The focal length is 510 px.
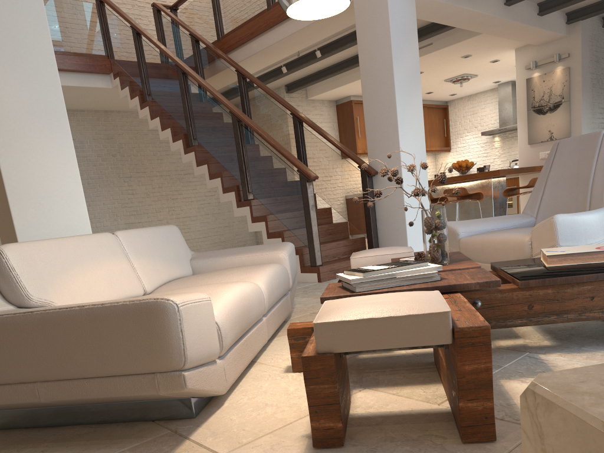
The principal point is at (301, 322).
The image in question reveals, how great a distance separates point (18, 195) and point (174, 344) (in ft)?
6.78

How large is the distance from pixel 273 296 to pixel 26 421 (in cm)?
143

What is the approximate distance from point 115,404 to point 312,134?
16.1ft

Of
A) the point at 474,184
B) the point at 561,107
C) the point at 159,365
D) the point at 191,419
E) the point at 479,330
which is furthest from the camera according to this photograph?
the point at 561,107

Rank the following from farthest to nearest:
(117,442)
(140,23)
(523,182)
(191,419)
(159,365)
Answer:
(140,23) → (523,182) → (191,419) → (117,442) → (159,365)

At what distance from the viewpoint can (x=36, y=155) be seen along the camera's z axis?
312 centimetres

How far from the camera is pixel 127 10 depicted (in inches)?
359

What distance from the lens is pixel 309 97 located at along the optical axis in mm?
9931

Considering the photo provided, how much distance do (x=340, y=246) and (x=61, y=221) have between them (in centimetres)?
314

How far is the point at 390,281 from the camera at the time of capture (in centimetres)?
209

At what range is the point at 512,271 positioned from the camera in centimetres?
236

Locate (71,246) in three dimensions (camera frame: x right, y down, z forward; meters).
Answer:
(-1.07, -0.35, 2.39)

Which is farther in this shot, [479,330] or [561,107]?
[561,107]

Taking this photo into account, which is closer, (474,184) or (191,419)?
(191,419)

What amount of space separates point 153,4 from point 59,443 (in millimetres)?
8181

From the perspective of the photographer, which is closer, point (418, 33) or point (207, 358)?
point (207, 358)

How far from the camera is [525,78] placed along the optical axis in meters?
8.21

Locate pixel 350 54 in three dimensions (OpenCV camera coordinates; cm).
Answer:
(76, -426, 818)

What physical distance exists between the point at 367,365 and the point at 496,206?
5.44 metres

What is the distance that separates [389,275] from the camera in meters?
2.09

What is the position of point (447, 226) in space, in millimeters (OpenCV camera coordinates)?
(1041, -681, 3666)

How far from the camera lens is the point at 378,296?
1695 millimetres

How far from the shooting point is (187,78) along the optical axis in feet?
20.5
